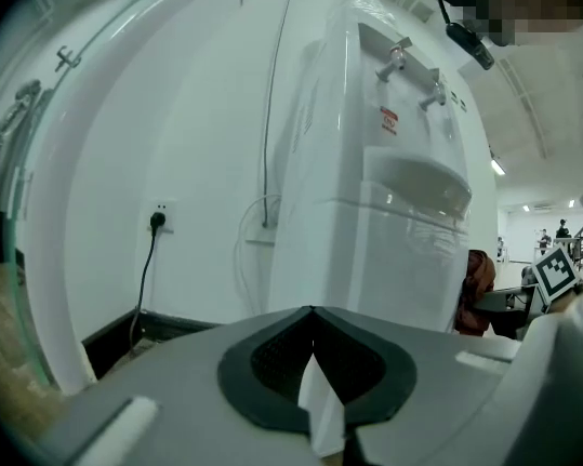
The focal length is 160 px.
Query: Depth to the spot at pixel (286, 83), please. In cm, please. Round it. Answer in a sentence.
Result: The spot at pixel (286, 83) has a depth from the camera of 42 centimetres.
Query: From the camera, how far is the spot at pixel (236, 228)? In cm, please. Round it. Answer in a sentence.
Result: The spot at pixel (236, 228) sits 41 centimetres from the camera.
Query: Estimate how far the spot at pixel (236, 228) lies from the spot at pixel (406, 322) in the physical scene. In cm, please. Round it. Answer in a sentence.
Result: From the spot at pixel (406, 322) to the spot at pixel (236, 228) it is 40 centimetres.
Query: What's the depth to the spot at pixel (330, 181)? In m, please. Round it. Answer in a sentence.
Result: From the viewpoint of this photo, the spot at pixel (330, 181) is 0.14 metres away.
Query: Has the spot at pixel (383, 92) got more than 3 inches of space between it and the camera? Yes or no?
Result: Yes
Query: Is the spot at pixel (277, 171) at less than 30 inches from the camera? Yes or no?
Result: Yes
